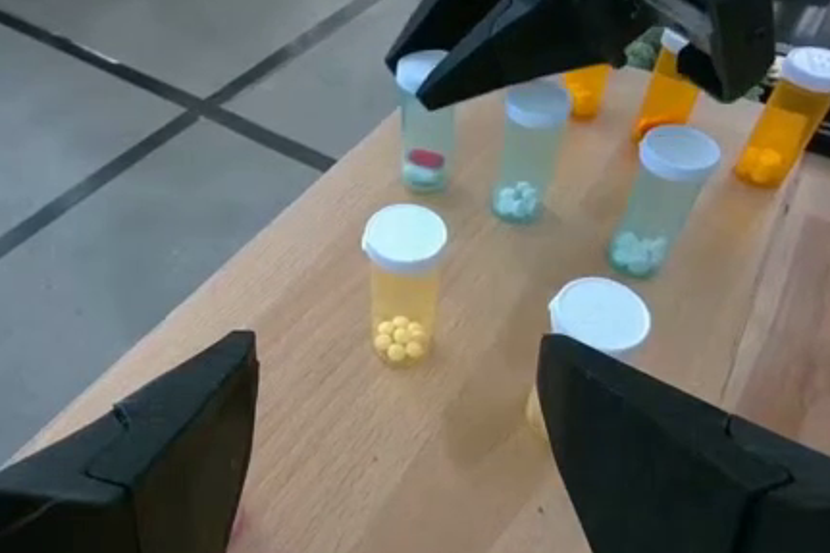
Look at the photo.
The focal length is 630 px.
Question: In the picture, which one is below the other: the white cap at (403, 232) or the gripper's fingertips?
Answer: In the picture, the gripper's fingertips are below the white cap at (403, 232).

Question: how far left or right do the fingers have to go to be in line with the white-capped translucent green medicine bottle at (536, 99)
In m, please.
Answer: Estimate: 0.063 meters right.

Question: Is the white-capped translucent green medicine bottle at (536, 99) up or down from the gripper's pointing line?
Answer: The gripper should go up.

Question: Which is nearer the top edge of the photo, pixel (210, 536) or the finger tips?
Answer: The finger tips are closer to the top edge than pixel (210, 536).

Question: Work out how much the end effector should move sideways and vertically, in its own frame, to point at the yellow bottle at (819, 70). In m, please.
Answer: It's 0.185 meters right and 0.040 meters up.

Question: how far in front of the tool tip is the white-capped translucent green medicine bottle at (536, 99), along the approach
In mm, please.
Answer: 164 millimeters in the pointing direction.

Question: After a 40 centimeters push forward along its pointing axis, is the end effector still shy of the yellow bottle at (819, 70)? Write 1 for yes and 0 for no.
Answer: 0

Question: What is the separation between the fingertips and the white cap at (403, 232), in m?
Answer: Distance is 0.097 meters.

